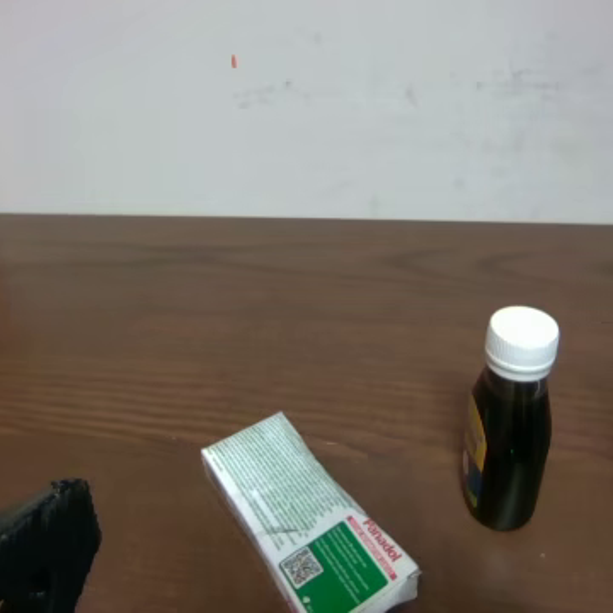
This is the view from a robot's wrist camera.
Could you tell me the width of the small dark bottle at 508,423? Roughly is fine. about 4 centimeters
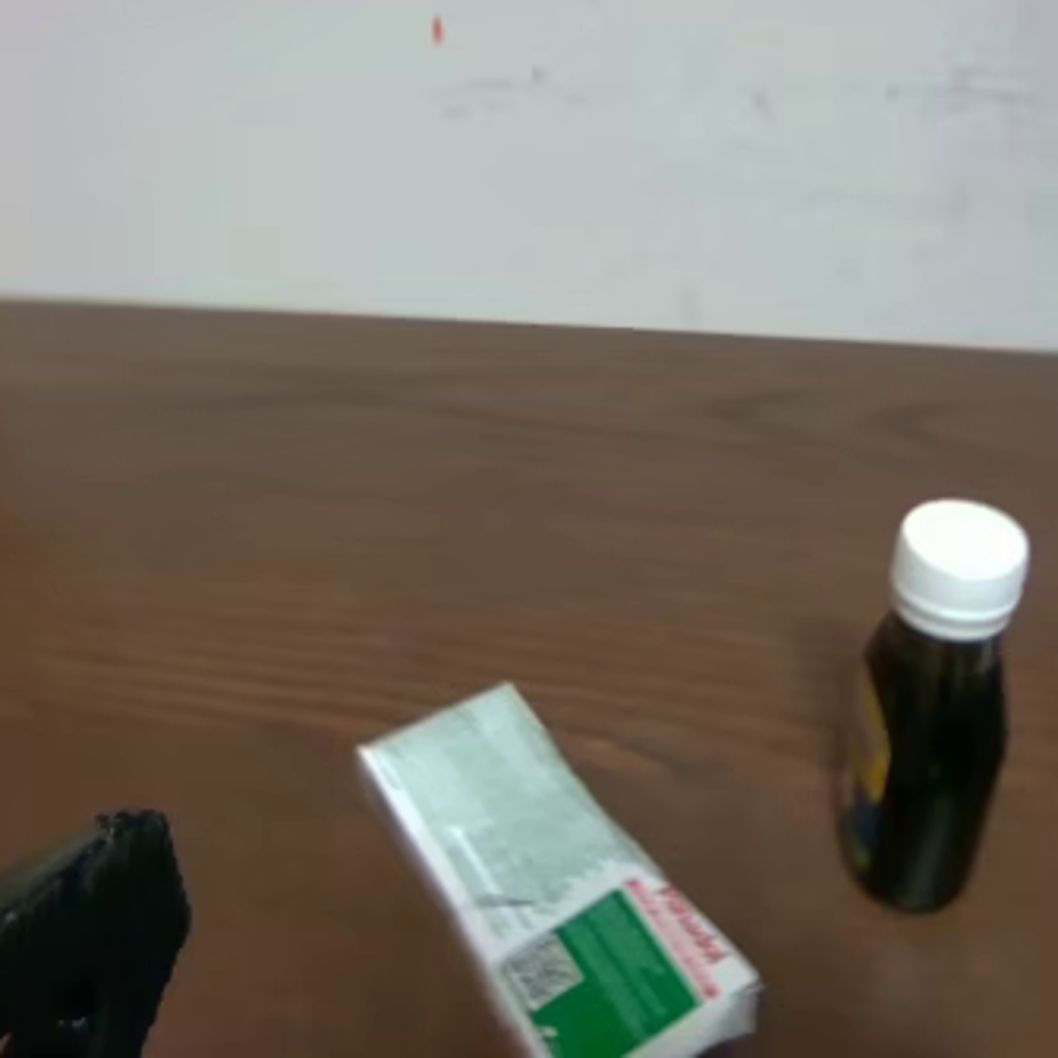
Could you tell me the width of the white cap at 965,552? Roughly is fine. about 3 centimeters
